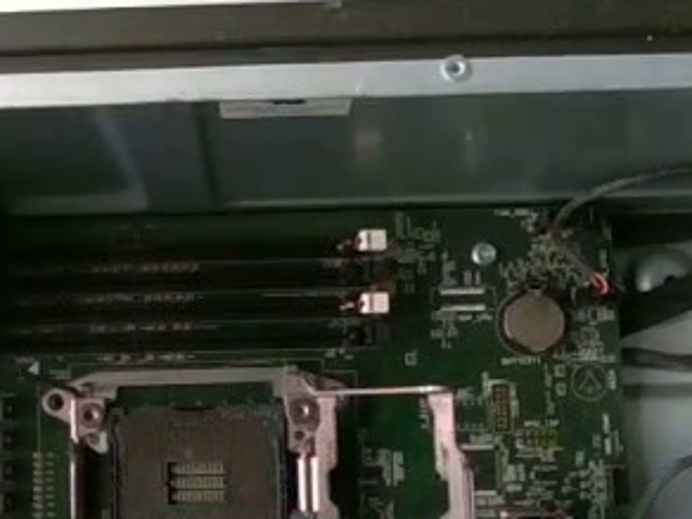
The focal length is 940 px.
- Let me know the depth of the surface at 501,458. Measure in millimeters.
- 319 mm
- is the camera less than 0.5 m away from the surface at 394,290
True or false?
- true
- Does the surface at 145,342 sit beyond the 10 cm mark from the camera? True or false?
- true
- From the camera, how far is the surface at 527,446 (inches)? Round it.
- 13 in
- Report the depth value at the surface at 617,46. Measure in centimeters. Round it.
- 18 cm
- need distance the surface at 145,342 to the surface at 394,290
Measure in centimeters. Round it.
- 9 cm
